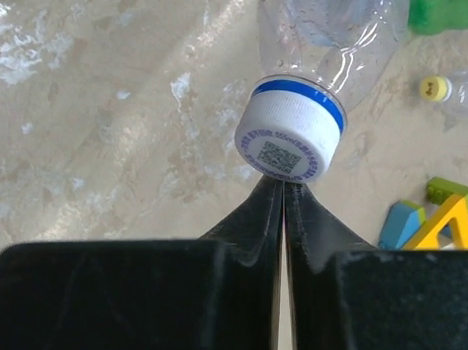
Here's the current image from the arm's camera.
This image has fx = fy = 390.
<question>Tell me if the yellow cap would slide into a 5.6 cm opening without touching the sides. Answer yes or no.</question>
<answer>Yes.</answer>
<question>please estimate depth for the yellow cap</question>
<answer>The yellow cap sits about 44.9 cm away.</answer>
